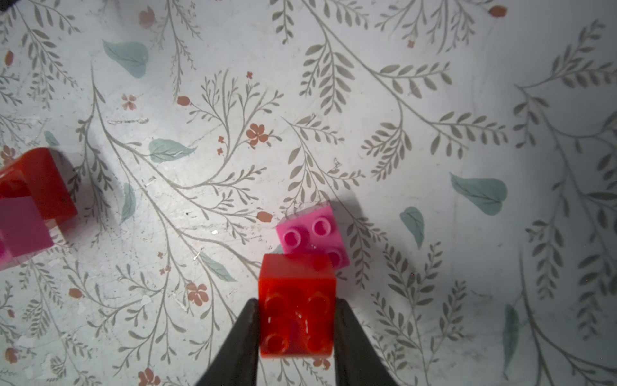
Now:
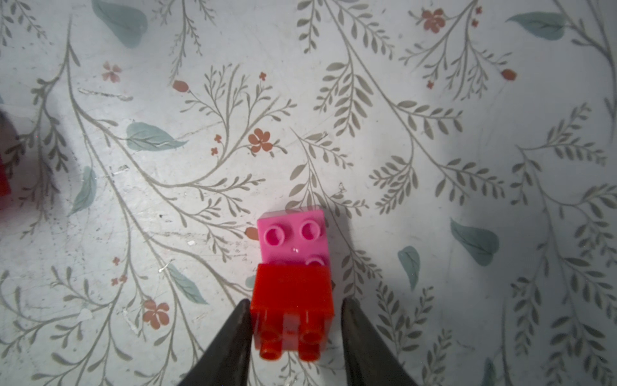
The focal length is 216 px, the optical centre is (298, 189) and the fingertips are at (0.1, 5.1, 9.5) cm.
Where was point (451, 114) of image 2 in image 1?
[437, 69]
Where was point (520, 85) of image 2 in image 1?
[512, 19]
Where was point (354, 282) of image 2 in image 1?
[361, 247]
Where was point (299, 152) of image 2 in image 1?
[292, 137]
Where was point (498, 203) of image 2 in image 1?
[502, 149]
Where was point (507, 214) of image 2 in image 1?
[513, 158]
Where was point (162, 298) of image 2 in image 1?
[200, 280]
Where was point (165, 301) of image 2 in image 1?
[203, 283]
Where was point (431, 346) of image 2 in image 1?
[445, 298]
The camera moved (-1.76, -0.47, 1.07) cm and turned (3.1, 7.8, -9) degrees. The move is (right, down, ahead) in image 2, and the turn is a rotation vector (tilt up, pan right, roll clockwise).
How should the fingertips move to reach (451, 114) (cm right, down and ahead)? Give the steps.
Same point in image 1: (437, 69)
Lens distortion: small
Corrected for the turn = (437, 69) rotated by (-3.1, -7.8, 9) degrees = (410, 111)
Shift in x = 410 − 451 = -41 px
Pixels from centre = 410 − 298 = 112 px
Depth = (focal length × move right − pixels from centre × move ahead) ÷ shift = (216 × (-1.76) − 112 × 1.07) ÷ (-41) = (-380.16 − 119.84) ÷ (-41) = -500 ÷ (-41) = 12.2 cm
Right of the camera ≈ 8.6 cm
Down from the camera ≈ -3.9 cm
Offset = (right, down, depth) − fingertips = (8.6, -3.9, 12.2) − (0.1, 5.1, 9.5) = (8.5, -9.0, 2.7) cm
Between the fingers? no
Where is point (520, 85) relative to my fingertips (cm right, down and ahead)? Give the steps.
Same point in image 1: (512, 19)
Lens distortion: small
Corrected for the turn = (512, 19) rotated by (-3.1, -7.8, 9) degrees = (473, 83)
Shift in x = 473 − 520 = -47 px
Pixels from centre = 473 − 298 = 175 px
Depth = (focal length × move right − pixels from centre × move ahead) ÷ shift = (216 × (-1.76) − 175 × 1.07) ÷ (-47) = (-380.16 − 187.25) ÷ (-47) = -567.41 ÷ (-47) = 12.1 cm
Right of the camera ≈ 12.5 cm
Down from the camera ≈ -5.4 cm
Offset = (right, down, depth) − fingertips = (12.5, -5.4, 12.1) − (0.1, 5.1, 9.5) = (12.4, -10.5, 2.6) cm
Between the fingers? no
